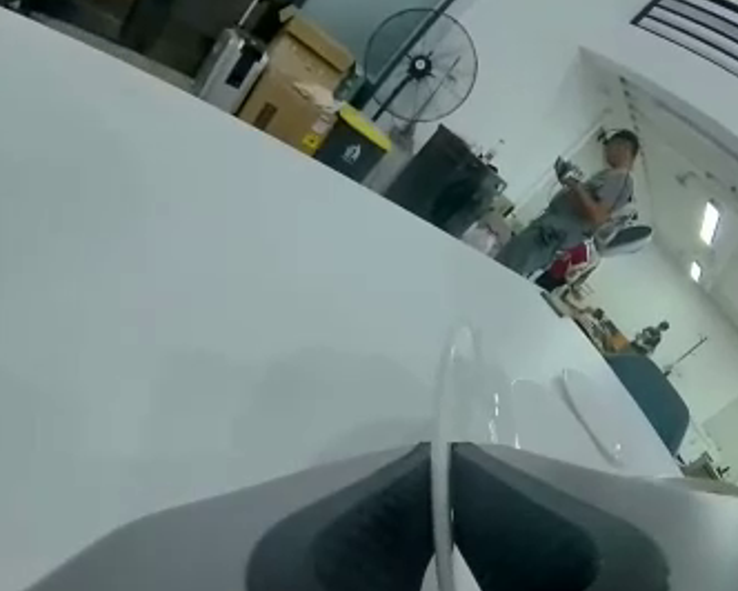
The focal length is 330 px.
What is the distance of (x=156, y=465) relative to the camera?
111mm

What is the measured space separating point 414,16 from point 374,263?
2942mm

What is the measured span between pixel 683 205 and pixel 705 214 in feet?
4.244

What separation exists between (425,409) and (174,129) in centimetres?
28.4

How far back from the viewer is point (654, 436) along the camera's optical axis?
530 millimetres

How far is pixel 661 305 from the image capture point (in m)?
4.464

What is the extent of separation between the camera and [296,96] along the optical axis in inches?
68.07

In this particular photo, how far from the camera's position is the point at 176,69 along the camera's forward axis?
2.064 metres

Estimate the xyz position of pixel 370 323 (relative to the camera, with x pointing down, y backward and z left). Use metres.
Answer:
(0.020, -0.244, -0.001)

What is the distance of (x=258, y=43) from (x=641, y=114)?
4.005 meters

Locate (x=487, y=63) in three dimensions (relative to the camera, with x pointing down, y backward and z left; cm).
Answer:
(-195.5, -232.0, -92.2)

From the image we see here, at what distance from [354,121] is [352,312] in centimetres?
200.7

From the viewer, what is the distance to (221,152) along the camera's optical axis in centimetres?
26.8

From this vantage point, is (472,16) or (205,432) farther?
(472,16)

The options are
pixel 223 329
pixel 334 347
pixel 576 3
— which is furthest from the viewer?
pixel 576 3

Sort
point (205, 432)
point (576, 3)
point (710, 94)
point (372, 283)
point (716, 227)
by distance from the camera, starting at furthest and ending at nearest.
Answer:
point (716, 227) > point (576, 3) > point (710, 94) > point (372, 283) > point (205, 432)

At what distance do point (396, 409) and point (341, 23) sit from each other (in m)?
2.889

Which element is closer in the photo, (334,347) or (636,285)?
(334,347)

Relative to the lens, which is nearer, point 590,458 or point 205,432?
point 205,432

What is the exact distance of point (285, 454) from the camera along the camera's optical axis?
0.144 m

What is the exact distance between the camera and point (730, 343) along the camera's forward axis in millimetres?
3502

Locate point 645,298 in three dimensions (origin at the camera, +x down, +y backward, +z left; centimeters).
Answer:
(10.9, -467.9, -482.7)

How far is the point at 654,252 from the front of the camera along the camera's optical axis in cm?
461.2
